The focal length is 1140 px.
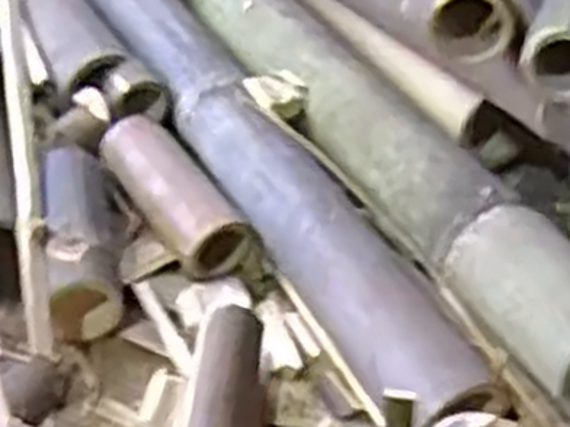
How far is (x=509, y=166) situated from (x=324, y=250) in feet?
0.665

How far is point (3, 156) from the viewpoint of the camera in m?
0.841

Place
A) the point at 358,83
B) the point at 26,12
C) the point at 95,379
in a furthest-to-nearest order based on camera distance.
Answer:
the point at 26,12, the point at 358,83, the point at 95,379

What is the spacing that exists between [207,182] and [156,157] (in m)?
0.047

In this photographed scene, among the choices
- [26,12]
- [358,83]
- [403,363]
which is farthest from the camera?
[26,12]

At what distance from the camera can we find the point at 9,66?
0.907 meters

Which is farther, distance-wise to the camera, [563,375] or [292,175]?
[292,175]

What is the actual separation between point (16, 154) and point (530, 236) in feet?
1.225

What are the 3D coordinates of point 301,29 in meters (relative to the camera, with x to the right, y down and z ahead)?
(0.013, -0.147, 0.913)

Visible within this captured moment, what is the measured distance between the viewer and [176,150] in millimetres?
875

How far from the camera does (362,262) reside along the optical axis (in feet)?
2.455

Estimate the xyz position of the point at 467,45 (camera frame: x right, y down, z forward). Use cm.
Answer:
(11.3, -10.4, 71.0)

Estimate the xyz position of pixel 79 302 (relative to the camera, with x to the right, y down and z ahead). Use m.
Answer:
(-0.139, 0.060, 0.774)

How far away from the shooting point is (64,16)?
3.139ft

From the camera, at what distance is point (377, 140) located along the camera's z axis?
0.834m

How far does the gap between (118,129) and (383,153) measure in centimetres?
20.9

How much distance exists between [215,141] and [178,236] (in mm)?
89

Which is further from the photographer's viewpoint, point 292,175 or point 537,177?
point 537,177

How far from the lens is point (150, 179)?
0.847m

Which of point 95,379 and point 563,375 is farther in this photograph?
point 95,379

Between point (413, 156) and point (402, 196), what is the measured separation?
0.031 m

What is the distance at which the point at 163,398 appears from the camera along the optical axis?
74.1cm

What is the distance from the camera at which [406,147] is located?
81.9cm
